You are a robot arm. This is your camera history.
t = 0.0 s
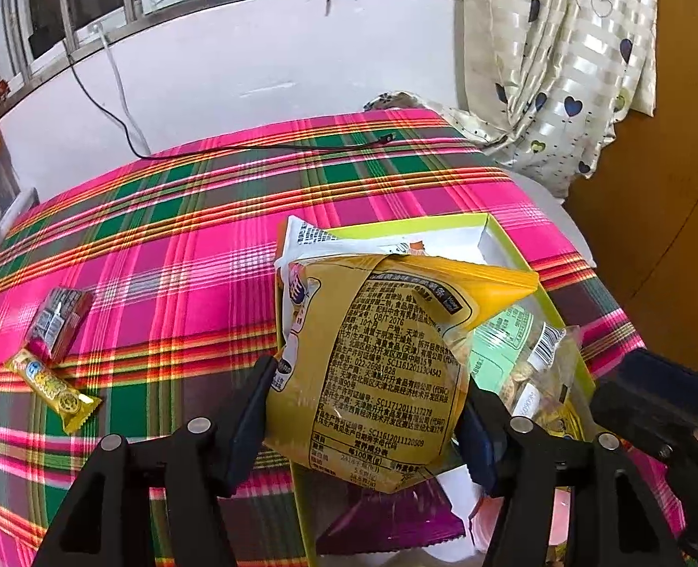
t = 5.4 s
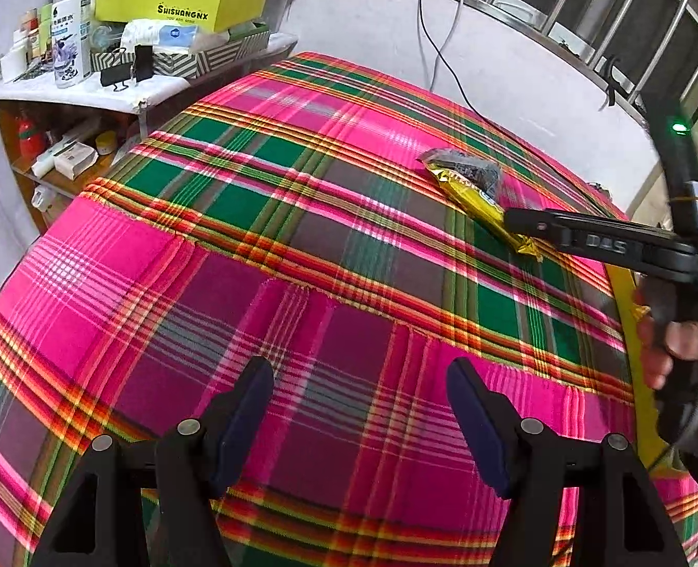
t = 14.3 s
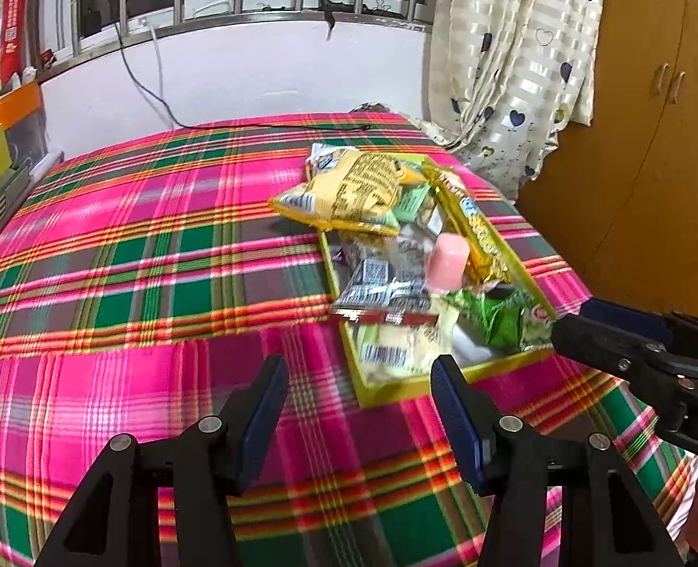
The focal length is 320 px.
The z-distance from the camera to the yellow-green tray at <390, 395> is 17 cm.
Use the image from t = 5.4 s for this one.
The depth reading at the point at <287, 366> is 15 cm.
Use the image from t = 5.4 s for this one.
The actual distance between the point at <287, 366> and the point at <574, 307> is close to 25 cm.
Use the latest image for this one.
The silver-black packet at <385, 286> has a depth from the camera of 18 cm.
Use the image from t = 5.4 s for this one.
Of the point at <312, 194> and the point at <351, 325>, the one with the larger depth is the point at <312, 194>.
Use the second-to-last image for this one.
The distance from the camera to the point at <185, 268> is 16 cm.
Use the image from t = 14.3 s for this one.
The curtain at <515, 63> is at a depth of 59 cm.
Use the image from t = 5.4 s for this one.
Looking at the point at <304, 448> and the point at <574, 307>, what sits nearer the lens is the point at <304, 448>.
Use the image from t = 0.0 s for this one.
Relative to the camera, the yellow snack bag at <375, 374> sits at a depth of 8 cm.
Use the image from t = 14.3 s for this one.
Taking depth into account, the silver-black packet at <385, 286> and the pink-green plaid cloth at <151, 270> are 21 cm apart.
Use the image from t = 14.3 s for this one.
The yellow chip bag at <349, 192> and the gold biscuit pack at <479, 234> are 10 cm apart.
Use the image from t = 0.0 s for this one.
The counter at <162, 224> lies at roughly 27 cm from the camera.
